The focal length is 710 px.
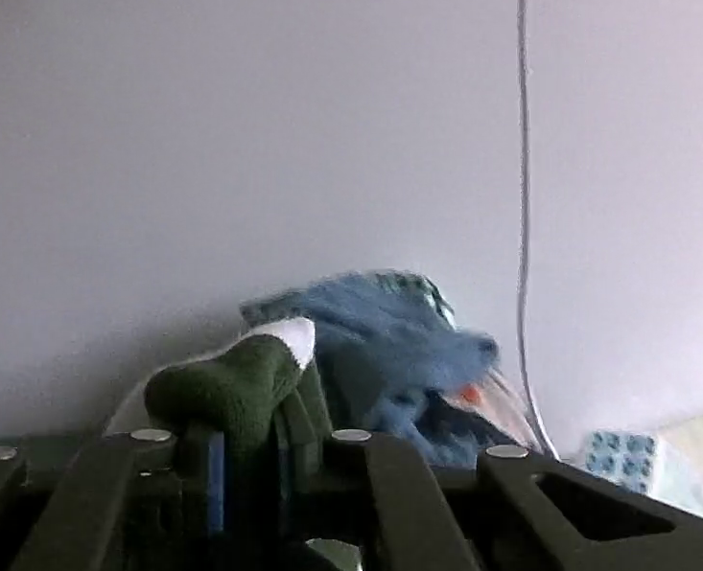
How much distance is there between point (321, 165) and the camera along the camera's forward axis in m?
0.677

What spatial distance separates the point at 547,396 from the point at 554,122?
29.3 centimetres

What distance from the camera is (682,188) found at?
0.719 metres

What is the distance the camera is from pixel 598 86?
681 millimetres

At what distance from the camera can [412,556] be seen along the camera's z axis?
0.068 meters

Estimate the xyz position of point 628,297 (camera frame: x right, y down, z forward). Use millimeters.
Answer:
(307, 17, 743)

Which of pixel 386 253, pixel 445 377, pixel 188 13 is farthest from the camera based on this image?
pixel 386 253

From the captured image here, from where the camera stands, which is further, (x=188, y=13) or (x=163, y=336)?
(x=163, y=336)

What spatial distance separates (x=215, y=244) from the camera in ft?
2.264

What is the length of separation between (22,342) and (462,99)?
52.0 centimetres

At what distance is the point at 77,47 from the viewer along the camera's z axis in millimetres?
617

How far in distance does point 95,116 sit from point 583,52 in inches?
19.41

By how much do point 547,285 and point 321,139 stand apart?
0.919 ft

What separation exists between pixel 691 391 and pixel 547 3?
477 millimetres

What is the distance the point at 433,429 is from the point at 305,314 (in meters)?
0.148

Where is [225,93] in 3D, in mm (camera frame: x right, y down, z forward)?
(-117, -182, 648)

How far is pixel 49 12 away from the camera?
1.976 ft

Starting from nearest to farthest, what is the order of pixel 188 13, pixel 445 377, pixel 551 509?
pixel 551 509, pixel 445 377, pixel 188 13

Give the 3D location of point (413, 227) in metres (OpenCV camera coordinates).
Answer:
(0.062, -0.057, 0.702)

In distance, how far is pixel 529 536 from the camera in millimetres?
74

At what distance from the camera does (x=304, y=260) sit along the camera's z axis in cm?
70.2

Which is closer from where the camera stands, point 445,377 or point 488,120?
point 445,377

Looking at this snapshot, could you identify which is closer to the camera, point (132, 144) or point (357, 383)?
point (357, 383)
